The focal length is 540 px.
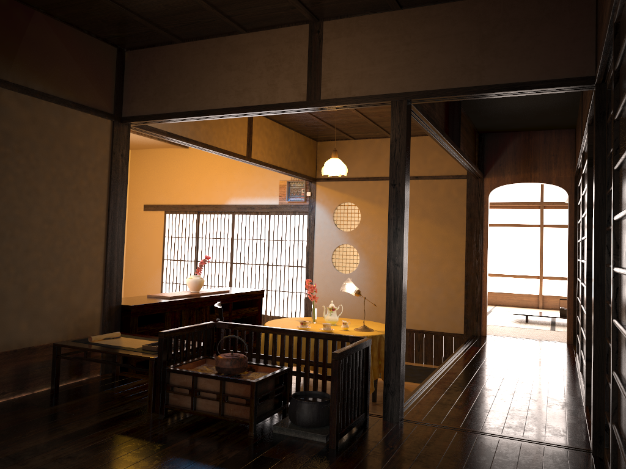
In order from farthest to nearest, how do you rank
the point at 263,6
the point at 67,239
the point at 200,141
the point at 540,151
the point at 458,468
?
the point at 540,151
the point at 200,141
the point at 67,239
the point at 263,6
the point at 458,468

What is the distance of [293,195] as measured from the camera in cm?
804

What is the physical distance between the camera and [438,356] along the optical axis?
7050 mm

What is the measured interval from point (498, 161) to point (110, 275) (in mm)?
4879

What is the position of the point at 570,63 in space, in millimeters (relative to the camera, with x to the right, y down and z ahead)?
(1444, -875, 3045)

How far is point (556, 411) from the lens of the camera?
144 inches

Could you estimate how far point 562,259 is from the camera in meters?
14.2

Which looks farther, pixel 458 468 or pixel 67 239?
pixel 67 239

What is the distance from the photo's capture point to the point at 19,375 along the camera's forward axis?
358cm

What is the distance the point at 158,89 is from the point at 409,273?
4.30 m

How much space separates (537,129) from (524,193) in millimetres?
8541

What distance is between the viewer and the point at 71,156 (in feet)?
13.0

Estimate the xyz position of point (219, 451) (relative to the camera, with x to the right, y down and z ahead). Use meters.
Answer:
(-0.47, 1.18, 2.75)

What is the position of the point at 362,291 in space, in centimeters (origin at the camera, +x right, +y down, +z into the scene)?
(68, 101, 753)

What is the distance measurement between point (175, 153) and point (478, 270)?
204 inches

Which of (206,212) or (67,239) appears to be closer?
(67,239)

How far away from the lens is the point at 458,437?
308cm

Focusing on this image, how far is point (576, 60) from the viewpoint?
303 cm

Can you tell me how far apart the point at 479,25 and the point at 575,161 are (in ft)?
12.9

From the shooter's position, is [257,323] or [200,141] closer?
[200,141]

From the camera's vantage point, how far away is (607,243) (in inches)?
113

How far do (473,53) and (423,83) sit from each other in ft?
1.10

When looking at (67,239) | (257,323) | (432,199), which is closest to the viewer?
(67,239)
